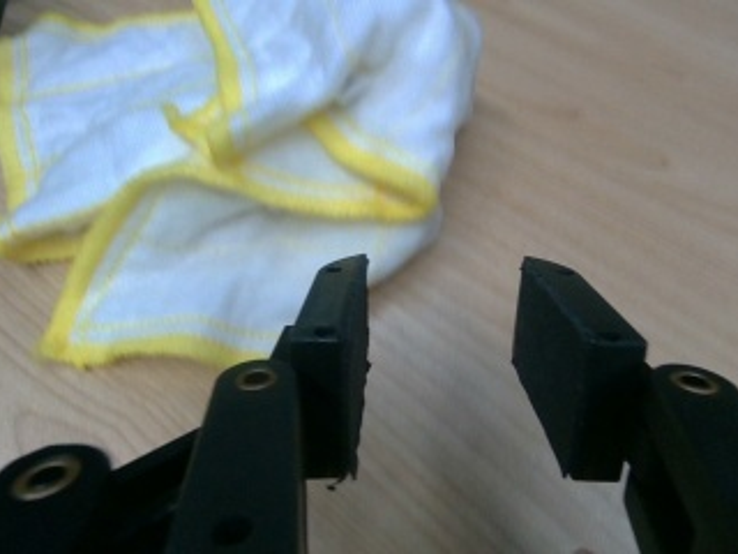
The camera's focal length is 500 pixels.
The cloth seen at 241,174 sits 15 centimeters from the camera.
The spot at 688,317 sits 16 centimeters from the camera.
The spot at 589,352 sits 7 centimeters from the camera.
